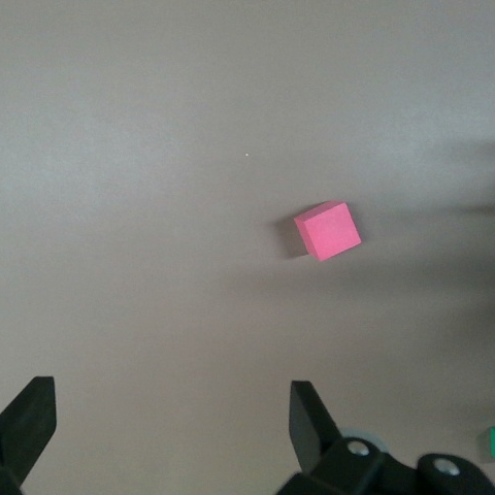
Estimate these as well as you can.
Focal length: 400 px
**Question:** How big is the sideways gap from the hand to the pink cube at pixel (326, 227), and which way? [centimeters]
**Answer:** Right by 17.8 centimeters

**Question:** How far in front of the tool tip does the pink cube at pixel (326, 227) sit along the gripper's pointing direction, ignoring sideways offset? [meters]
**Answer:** Roughly 0.366 meters

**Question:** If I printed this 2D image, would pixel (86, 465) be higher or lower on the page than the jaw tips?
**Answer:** Lower

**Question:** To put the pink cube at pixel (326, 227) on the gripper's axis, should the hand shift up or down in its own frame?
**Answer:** Up

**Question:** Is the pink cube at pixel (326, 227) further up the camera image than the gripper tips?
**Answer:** Yes

